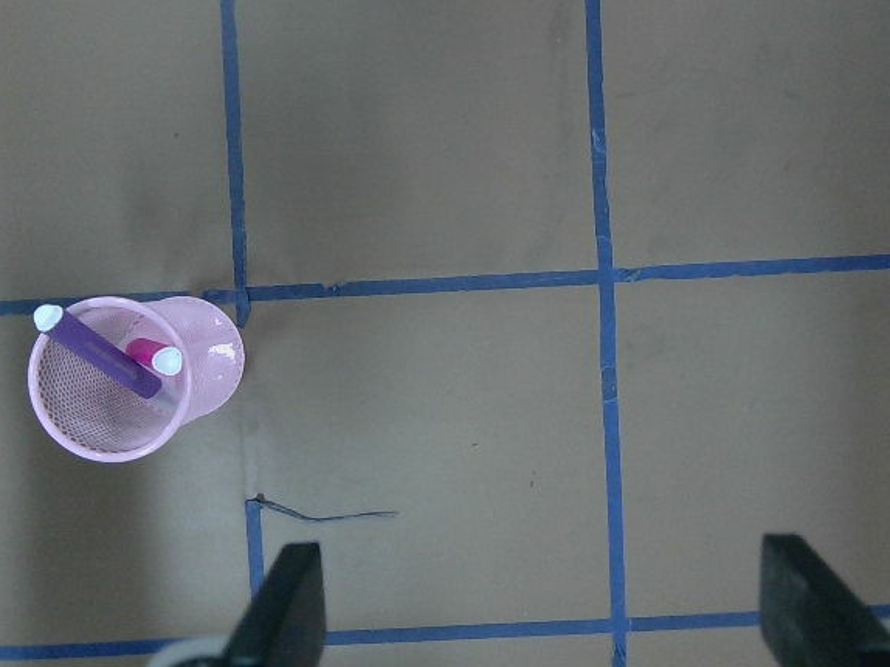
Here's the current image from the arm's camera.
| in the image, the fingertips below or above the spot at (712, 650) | above |
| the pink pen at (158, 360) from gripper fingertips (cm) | 29 |
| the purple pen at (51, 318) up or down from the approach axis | up |
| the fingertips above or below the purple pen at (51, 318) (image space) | below |
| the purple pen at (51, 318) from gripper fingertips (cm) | 32 |
